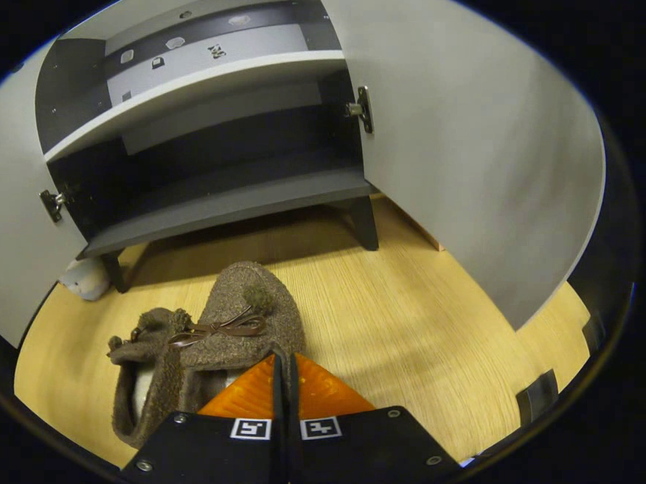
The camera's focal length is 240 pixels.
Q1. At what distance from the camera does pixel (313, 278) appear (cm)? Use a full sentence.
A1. The range from the camera to pixel (313, 278) is 36.0 centimetres.

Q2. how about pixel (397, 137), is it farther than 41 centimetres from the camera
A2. Nope

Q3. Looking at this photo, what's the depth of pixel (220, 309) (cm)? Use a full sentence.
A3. In camera coordinates, pixel (220, 309) has a depth of 16.2 centimetres.

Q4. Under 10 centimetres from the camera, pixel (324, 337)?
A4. Nope

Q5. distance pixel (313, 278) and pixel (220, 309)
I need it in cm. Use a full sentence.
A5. The straight-line distance between pixel (313, 278) and pixel (220, 309) is 20.8 centimetres.

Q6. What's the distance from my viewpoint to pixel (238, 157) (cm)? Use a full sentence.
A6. From where the picture was taken, pixel (238, 157) is about 56.4 centimetres away.

